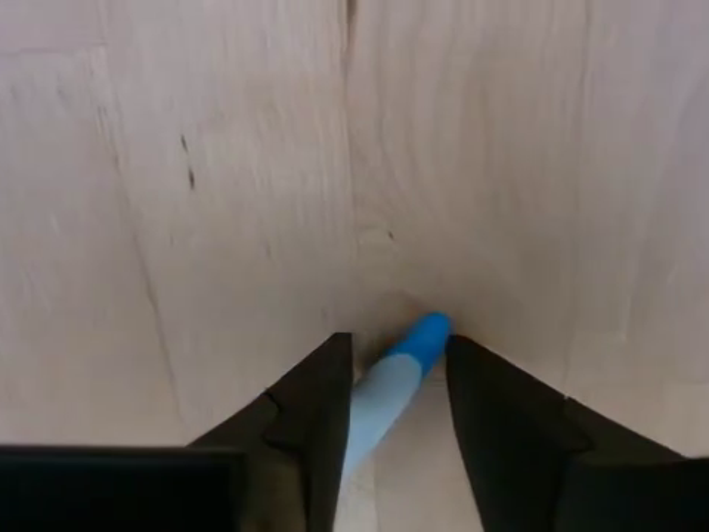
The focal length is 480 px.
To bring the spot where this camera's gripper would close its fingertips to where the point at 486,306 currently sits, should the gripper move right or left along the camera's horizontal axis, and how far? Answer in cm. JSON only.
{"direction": "right", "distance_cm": 1.9}

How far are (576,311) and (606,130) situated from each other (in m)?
0.04

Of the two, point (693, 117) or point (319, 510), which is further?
point (693, 117)

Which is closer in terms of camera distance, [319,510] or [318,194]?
[319,510]

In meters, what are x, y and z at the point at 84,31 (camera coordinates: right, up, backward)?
(-0.053, 0.046, -0.093)

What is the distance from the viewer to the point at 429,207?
0.10 metres

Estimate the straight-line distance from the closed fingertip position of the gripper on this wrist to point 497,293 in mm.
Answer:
26

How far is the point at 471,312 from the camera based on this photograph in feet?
0.34

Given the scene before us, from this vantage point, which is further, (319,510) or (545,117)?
(545,117)

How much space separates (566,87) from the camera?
0.09 meters

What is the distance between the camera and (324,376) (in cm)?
8.1

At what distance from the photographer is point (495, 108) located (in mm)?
92

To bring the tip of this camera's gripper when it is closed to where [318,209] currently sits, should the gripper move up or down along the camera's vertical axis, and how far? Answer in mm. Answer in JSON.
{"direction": "up", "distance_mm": 32}

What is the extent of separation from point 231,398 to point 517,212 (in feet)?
0.26

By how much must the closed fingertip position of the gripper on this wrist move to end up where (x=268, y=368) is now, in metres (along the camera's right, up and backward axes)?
(-0.030, -0.004, -0.002)

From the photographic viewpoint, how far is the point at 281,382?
79 millimetres

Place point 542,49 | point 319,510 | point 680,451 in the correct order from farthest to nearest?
point 680,451 → point 542,49 → point 319,510

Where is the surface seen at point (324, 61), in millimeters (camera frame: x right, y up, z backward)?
(-6, 39, -91)

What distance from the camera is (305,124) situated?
95 mm

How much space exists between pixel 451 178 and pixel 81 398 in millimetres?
102

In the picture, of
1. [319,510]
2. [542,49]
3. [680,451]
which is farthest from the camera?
[680,451]

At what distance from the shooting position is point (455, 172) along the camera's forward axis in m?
0.10

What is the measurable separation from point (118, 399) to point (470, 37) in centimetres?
11.3

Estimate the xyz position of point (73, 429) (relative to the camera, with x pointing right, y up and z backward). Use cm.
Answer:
(-7.1, -4.1, -12.0)

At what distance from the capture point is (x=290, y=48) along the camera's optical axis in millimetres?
91

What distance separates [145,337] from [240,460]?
0.09 meters
